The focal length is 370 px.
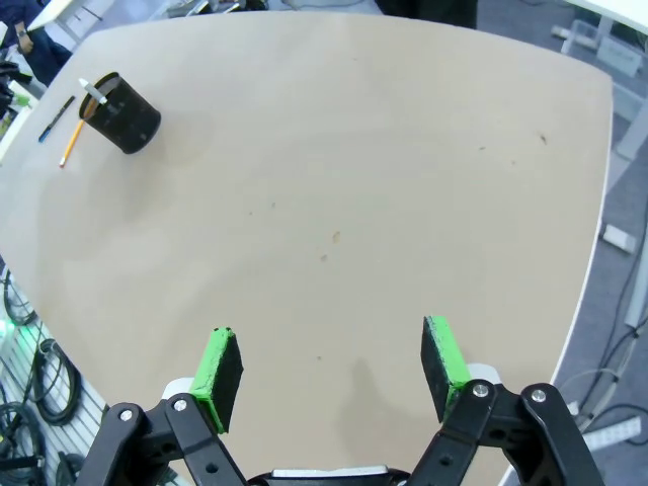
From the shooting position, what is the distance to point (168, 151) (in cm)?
44.8

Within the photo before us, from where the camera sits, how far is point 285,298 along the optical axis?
332 mm

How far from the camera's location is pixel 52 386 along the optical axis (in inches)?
22.03

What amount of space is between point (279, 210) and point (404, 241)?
12.8 centimetres

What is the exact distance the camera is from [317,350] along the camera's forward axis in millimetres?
308

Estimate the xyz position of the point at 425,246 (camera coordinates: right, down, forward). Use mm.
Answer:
(87, -3, 309)

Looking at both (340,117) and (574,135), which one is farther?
(340,117)

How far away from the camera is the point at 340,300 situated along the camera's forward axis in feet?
1.037

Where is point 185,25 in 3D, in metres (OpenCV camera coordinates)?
(-0.261, -0.422, 0.567)

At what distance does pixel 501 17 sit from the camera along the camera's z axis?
4.752ft

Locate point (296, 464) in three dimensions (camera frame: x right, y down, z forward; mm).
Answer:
(-25, 184, 280)

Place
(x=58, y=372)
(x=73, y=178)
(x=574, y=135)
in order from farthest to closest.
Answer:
1. (x=58, y=372)
2. (x=73, y=178)
3. (x=574, y=135)

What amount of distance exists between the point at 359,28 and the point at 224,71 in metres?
0.200

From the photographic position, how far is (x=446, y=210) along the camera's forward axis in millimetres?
314

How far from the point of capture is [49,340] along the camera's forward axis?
59.1cm

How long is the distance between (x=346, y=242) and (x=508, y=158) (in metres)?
0.175

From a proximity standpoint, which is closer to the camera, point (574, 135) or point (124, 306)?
point (574, 135)

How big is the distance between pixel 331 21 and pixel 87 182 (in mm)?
443

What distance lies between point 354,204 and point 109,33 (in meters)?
0.842

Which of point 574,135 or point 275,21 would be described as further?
point 275,21

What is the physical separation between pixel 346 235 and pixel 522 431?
0.858 ft

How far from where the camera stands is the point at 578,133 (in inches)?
11.60

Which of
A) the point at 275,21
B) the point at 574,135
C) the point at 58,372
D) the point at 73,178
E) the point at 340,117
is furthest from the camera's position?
the point at 58,372
